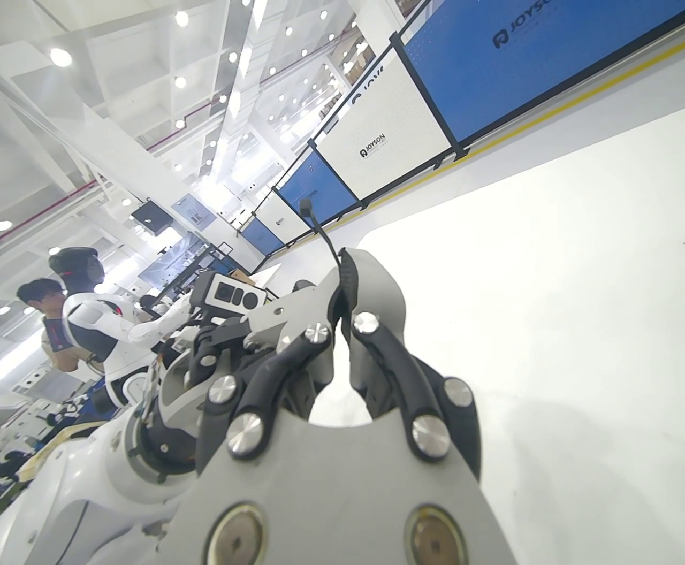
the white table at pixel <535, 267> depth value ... 0.272 m
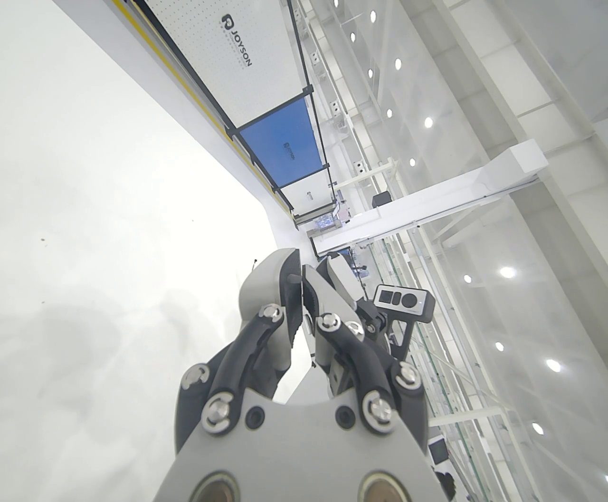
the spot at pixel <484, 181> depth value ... 2.815 m
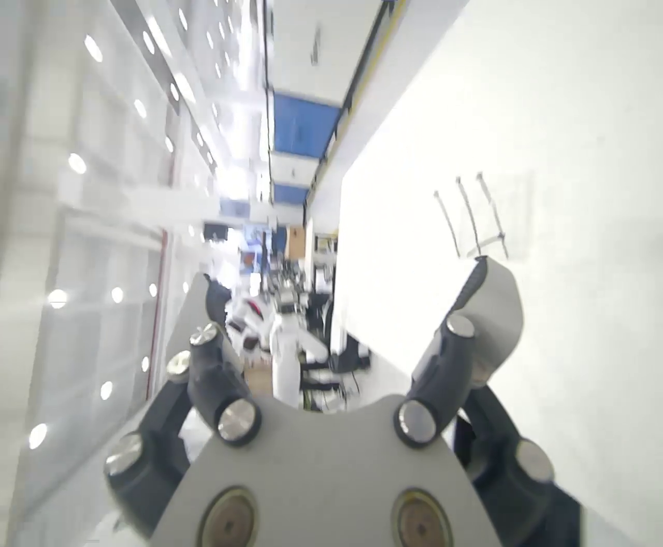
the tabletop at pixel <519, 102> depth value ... 0.252 m
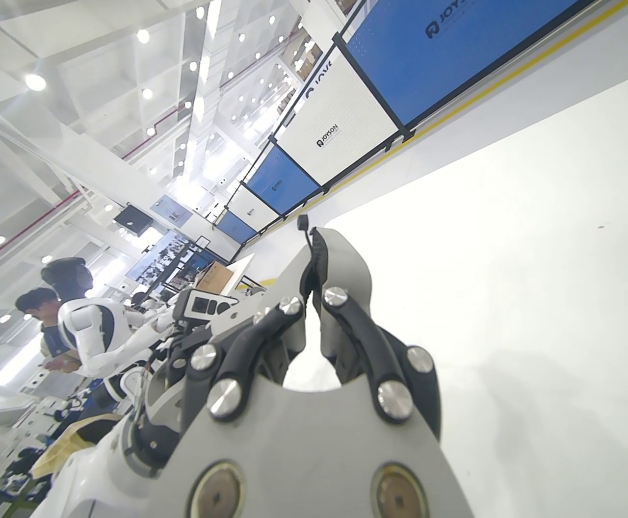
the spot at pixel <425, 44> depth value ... 1.743 m
